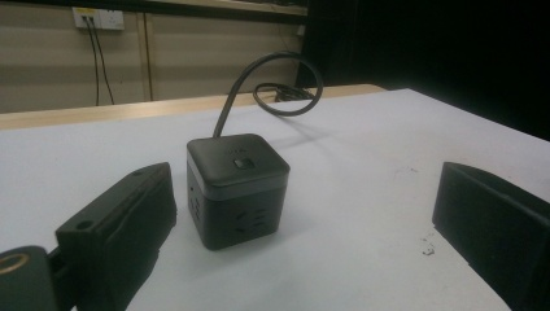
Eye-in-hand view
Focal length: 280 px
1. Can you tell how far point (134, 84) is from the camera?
About 131 centimeters.
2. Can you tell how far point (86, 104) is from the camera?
About 124 centimeters.
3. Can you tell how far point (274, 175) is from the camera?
About 18 centimeters.
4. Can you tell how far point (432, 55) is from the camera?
About 92 centimeters.
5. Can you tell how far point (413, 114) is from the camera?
About 49 centimeters.
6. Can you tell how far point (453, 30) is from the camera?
About 86 centimeters.
